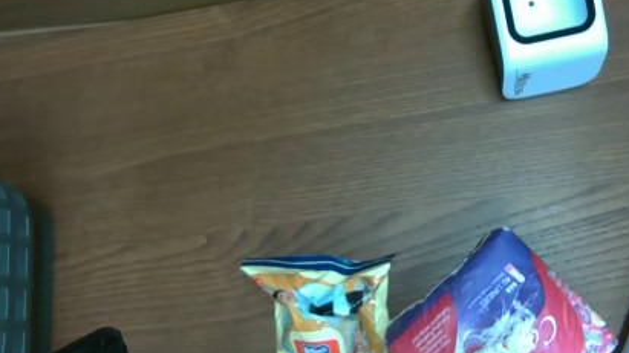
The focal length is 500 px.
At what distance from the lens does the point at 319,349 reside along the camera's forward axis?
0.366 meters

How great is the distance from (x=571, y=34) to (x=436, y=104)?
134mm

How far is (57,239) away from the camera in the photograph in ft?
1.757

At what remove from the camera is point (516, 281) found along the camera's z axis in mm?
354

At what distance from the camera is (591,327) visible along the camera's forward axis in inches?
13.21

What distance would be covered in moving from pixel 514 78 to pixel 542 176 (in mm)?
91

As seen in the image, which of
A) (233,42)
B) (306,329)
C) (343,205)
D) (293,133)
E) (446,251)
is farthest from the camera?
(233,42)

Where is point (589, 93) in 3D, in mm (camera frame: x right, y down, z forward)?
(256, -77, 433)

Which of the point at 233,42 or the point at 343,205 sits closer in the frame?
the point at 343,205

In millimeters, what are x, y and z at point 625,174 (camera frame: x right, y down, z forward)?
(274, -1, 406)

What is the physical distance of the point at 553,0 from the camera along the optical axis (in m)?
0.390

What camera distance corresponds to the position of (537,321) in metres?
0.341

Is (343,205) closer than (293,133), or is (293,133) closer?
(343,205)

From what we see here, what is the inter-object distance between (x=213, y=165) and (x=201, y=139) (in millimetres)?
33

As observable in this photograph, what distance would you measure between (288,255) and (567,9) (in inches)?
12.22

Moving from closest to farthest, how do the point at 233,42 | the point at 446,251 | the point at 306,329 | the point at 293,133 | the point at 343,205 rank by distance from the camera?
the point at 306,329 → the point at 446,251 → the point at 343,205 → the point at 293,133 → the point at 233,42

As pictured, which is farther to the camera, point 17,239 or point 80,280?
point 80,280

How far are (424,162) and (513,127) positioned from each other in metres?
0.089

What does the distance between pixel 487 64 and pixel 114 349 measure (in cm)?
44.6

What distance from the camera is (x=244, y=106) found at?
1.717 ft

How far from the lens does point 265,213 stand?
0.486 meters

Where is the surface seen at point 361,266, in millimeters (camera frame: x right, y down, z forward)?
(38, 71, 389)

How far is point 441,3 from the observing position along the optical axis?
497 mm
